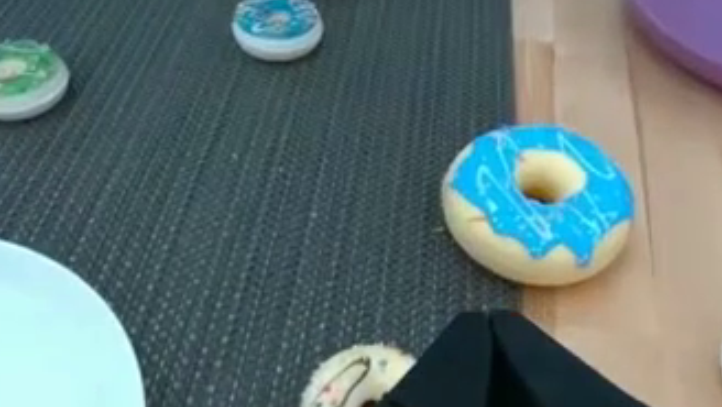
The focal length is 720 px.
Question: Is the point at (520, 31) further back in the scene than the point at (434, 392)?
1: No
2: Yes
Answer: 2

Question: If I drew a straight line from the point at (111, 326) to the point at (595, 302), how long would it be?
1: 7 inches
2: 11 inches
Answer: 1

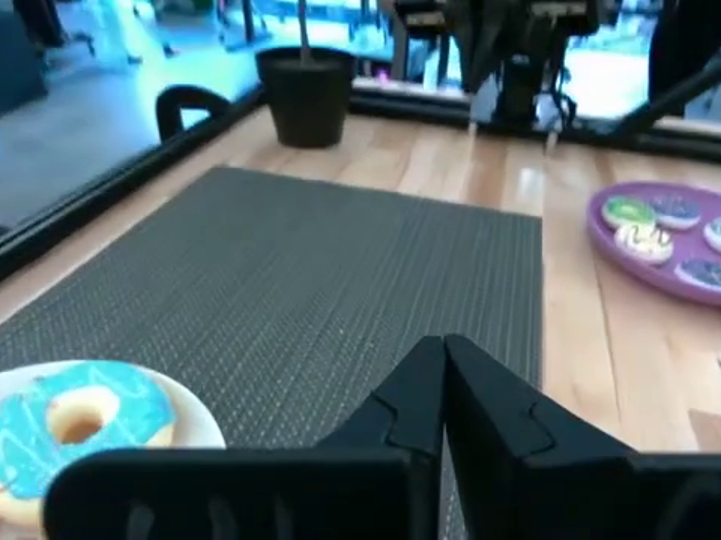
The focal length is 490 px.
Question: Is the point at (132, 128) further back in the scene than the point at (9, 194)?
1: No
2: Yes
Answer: 2

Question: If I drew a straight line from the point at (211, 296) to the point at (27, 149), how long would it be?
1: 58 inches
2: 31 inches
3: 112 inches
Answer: 3

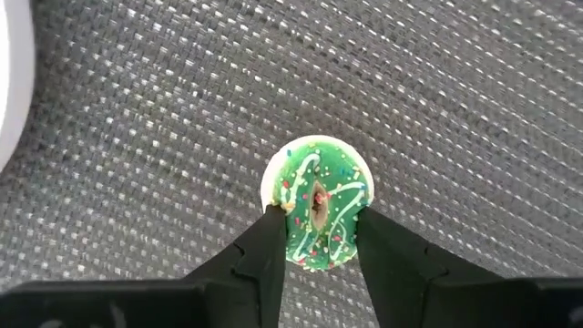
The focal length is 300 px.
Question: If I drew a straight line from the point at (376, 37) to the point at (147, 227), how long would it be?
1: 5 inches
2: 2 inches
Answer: 1

